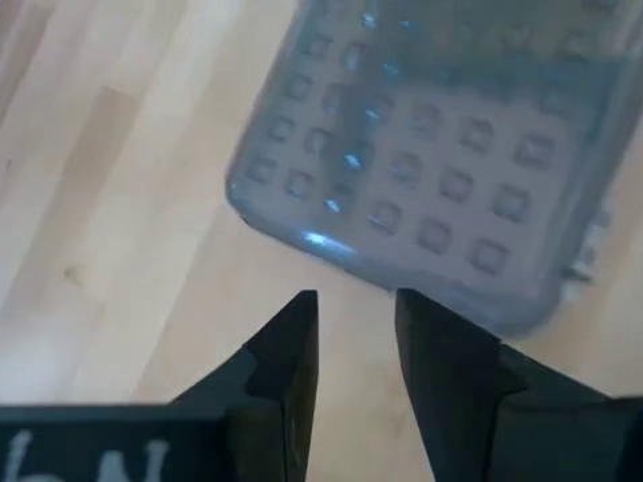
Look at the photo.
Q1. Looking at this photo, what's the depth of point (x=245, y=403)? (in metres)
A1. ~0.06 m

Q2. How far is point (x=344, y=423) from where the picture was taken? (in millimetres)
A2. ~195 mm

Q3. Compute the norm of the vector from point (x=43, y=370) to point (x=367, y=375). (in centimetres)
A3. ~22 cm

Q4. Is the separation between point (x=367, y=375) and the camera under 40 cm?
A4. Yes

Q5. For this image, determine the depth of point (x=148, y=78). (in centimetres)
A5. ~29 cm

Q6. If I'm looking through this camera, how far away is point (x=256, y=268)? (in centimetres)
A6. ~23 cm

